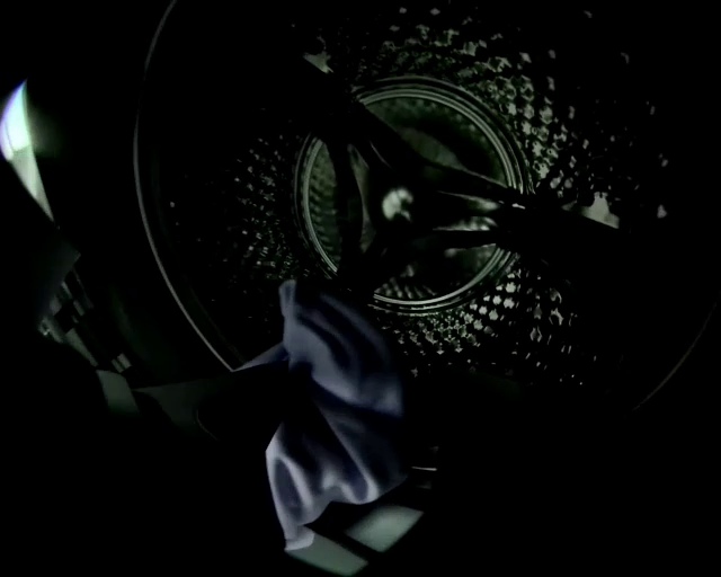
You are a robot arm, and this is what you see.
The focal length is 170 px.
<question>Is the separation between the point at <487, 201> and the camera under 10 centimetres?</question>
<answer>No.</answer>
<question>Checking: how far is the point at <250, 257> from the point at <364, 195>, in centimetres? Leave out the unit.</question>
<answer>27.4</answer>
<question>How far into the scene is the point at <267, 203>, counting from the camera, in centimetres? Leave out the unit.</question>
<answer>32.9</answer>
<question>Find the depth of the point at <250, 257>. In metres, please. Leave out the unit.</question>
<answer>0.316</answer>
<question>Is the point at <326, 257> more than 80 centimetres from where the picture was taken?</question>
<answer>No.</answer>
